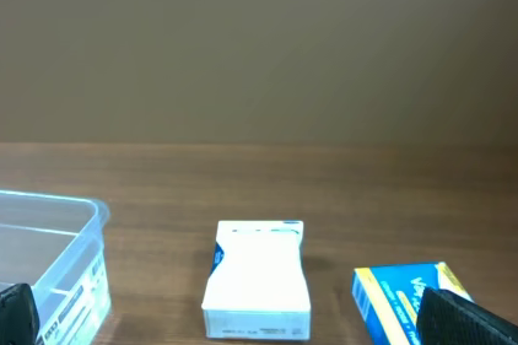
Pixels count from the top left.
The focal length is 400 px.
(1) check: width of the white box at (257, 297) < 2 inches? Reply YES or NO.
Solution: NO
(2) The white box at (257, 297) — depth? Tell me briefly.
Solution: 11.6 inches from the camera.
